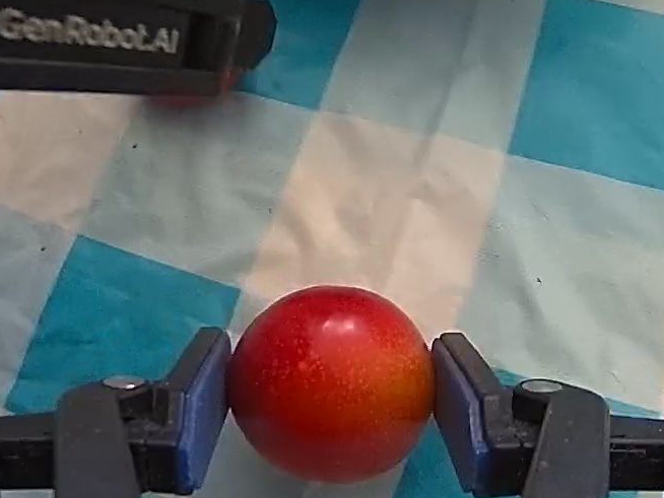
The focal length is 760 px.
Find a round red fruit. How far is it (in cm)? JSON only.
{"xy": [332, 380], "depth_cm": 12.0}
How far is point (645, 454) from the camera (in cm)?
8.9
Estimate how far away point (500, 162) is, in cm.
19.7
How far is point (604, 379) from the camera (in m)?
0.167
